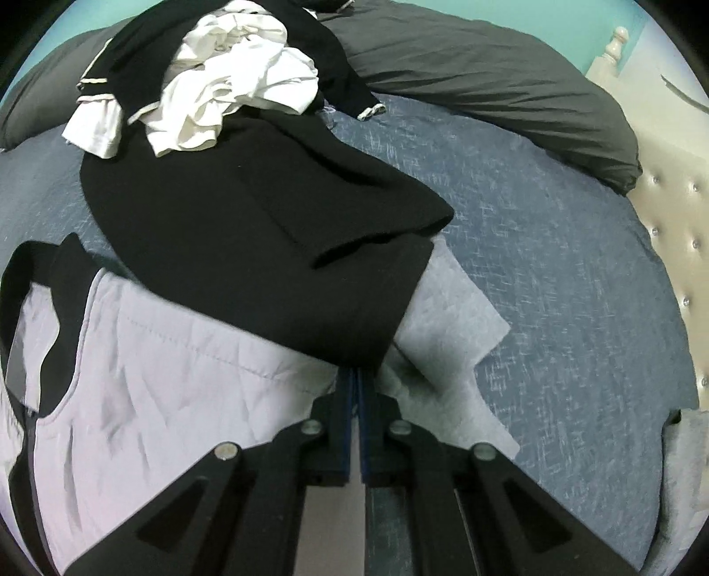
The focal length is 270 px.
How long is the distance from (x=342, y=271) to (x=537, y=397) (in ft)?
0.568

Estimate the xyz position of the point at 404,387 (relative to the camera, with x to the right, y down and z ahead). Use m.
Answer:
(0.028, 0.045, 0.140)

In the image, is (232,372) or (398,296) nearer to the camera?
(232,372)

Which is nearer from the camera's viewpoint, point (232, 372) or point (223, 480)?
point (223, 480)

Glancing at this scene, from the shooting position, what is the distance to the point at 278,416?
11.6 cm

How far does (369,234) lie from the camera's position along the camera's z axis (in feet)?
0.505

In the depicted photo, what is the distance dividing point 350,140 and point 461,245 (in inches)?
6.36

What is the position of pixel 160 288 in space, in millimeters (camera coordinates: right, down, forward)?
(-111, -8, 129)

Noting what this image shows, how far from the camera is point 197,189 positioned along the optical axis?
0.164 metres

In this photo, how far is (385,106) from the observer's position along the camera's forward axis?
305 millimetres

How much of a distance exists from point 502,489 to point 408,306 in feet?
0.386

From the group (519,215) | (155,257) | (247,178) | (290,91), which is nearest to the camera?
(155,257)

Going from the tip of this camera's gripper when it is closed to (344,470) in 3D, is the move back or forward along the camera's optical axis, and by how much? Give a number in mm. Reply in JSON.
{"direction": "back", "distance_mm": 68}

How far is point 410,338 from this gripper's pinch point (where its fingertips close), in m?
0.040

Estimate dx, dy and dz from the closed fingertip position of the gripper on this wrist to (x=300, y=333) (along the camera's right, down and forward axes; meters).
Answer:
(-0.027, -0.022, 0.000)

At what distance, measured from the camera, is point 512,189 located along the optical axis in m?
0.282

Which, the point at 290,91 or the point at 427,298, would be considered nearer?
the point at 427,298

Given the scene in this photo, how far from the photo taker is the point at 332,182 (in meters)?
0.175

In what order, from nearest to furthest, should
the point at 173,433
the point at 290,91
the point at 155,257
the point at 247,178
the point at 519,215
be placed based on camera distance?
the point at 173,433 < the point at 155,257 < the point at 247,178 < the point at 290,91 < the point at 519,215

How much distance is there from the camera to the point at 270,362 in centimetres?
12.4

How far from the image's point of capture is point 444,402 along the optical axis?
139mm

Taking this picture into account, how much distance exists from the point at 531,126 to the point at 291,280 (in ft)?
1.673

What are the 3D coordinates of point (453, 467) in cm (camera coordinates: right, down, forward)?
(2.8, 4.6, 6.2)

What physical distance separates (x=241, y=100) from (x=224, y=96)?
0.70 inches

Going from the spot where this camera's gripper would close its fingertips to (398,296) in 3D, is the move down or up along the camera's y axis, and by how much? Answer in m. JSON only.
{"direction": "up", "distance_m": 0.040}

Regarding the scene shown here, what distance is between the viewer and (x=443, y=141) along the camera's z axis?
295 millimetres

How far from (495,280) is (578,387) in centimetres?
13.3
